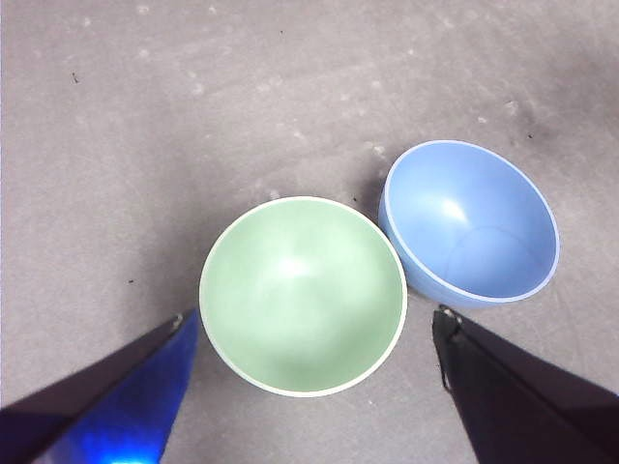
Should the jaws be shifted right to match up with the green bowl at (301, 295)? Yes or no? No
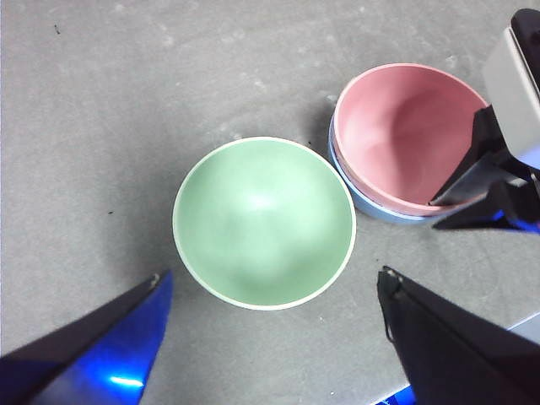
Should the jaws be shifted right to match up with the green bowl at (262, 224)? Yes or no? No
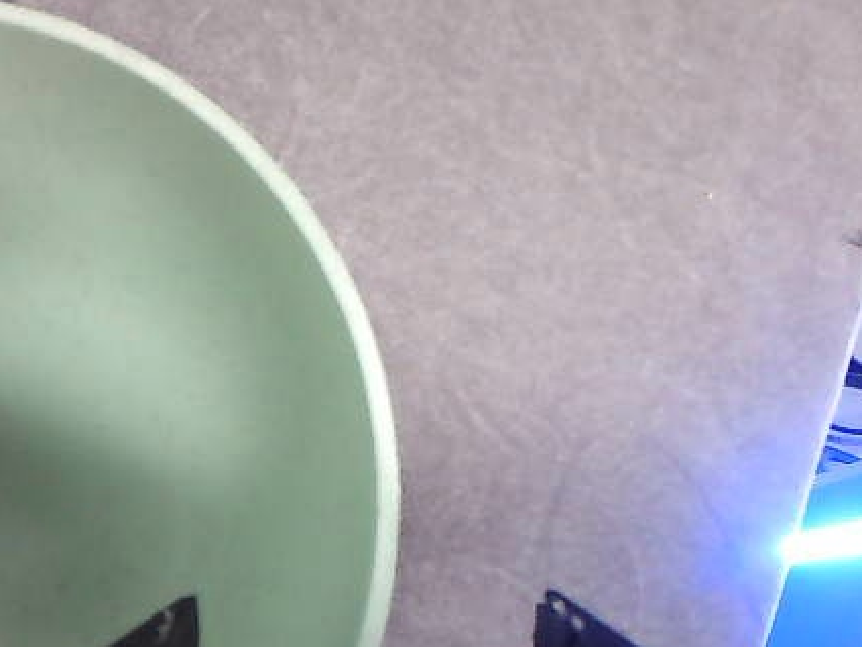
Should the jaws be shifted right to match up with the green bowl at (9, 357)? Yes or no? No
